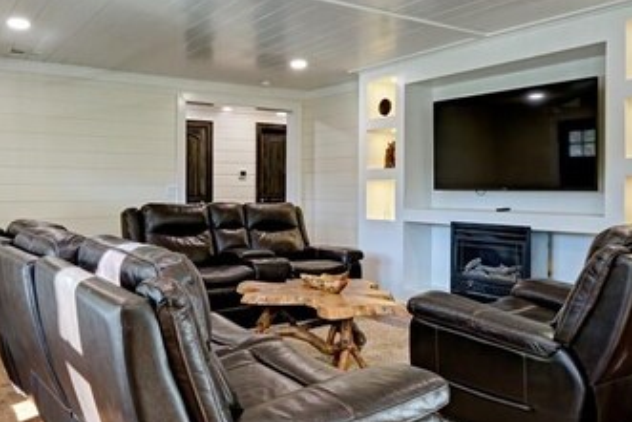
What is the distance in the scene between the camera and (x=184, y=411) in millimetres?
1287

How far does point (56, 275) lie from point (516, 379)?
1926 millimetres

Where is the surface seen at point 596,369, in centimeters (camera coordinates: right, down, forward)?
(108, 61, 239)

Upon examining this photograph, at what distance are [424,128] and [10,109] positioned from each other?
4111 mm

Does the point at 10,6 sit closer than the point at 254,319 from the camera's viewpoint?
Yes

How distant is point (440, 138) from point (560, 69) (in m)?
1.19

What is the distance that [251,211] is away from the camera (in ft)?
18.1

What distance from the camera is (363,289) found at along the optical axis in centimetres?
368

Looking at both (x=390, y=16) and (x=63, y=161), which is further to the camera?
(x=63, y=161)

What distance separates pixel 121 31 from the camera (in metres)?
4.47

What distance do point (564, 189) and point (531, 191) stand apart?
0.37 meters

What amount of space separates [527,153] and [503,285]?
1.11 meters

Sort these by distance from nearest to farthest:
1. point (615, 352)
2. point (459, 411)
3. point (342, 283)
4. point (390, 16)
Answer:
1. point (615, 352)
2. point (459, 411)
3. point (342, 283)
4. point (390, 16)

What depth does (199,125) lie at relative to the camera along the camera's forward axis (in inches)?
347

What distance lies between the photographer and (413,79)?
5.65m

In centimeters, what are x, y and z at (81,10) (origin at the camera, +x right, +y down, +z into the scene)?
(-166, -141, 391)

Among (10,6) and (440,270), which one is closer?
(10,6)

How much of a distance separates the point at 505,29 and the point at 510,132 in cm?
86

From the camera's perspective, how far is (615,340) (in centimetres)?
234

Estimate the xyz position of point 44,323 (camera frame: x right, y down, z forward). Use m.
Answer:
(-0.87, 0.36, 1.79)

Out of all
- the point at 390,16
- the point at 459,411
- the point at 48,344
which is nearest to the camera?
the point at 48,344

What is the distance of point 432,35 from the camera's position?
4.86 meters

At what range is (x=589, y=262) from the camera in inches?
94.9
